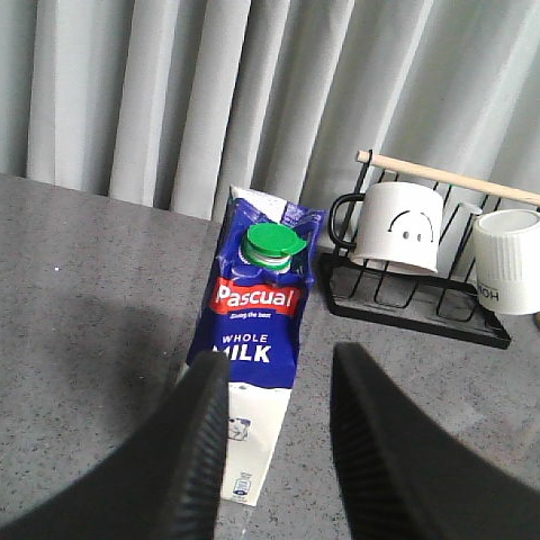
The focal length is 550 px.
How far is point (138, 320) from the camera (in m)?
0.533
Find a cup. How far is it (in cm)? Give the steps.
Position in the image: (512, 246)
Edges: (509, 211), (517, 314)
Apparent span = √((517 − 509)² + (314 − 211)²) = 103 px
Physical span ≈ 11.7 cm
Depth = focal length × physical span ÷ apparent span = 550 × 11.7 ÷ 103 = 62.5 cm
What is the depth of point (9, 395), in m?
0.413
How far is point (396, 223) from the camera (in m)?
0.577
